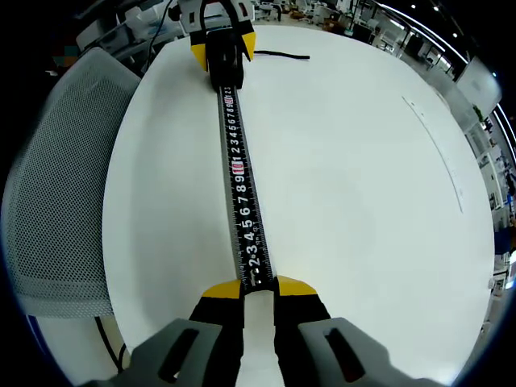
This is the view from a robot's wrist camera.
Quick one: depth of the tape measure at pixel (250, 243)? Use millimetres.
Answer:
The camera is 125 millimetres from the tape measure at pixel (250, 243).
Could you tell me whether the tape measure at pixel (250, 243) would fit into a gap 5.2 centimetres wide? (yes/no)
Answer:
Yes
